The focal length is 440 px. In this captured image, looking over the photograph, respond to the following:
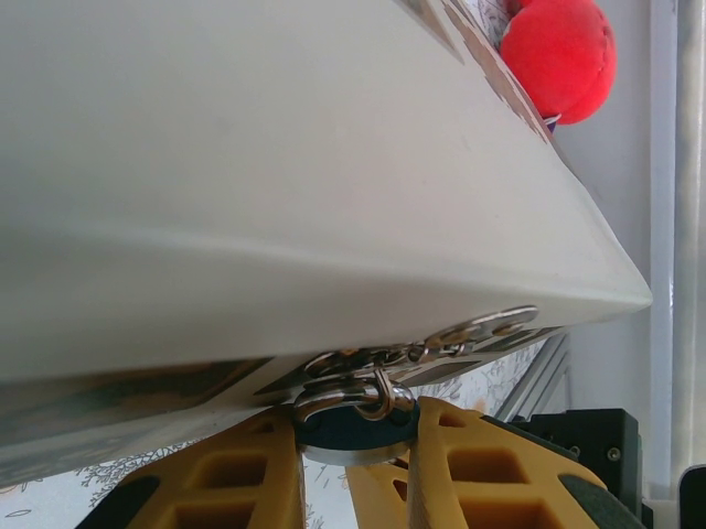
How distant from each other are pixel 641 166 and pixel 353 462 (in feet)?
2.194

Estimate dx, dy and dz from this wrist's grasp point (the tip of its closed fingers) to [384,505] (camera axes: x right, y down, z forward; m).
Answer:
(0.009, 0.035, 0.031)

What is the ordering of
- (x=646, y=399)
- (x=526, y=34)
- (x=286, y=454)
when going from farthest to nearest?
1. (x=646, y=399)
2. (x=526, y=34)
3. (x=286, y=454)

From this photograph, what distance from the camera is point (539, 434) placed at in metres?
0.176

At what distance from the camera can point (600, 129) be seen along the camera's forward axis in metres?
0.605

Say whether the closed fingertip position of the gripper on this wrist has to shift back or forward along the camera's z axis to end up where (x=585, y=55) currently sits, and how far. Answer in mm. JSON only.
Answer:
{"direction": "forward", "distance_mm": 290}

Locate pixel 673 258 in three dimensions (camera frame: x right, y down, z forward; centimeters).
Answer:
(44.2, -0.9, 58.3)

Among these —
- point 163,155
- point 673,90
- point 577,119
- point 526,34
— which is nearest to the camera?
point 163,155

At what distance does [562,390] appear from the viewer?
2.247ft

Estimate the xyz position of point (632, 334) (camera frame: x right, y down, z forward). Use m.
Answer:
(0.424, 0.104, 0.642)

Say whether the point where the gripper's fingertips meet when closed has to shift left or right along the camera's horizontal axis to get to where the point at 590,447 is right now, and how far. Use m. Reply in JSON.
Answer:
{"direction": "right", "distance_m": 0.087}

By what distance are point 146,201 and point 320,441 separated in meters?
0.059

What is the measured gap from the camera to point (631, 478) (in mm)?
148

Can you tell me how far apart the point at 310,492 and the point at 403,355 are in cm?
21.2

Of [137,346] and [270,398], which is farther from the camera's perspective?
[270,398]

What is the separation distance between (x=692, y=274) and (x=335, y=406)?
679 millimetres

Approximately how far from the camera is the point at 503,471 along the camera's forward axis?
71mm

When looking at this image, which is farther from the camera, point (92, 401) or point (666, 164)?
point (666, 164)

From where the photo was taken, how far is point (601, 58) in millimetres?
387

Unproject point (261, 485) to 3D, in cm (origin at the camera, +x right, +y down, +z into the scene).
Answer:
(-1.2, 3.2, 6.2)

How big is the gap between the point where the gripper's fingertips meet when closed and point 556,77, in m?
0.412

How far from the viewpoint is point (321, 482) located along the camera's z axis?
0.856 ft

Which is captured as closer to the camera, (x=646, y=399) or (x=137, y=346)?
(x=137, y=346)

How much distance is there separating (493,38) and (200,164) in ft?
1.531

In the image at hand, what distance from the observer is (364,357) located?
0.074 metres

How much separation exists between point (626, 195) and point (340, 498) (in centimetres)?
57.4

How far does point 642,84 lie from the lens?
563 mm
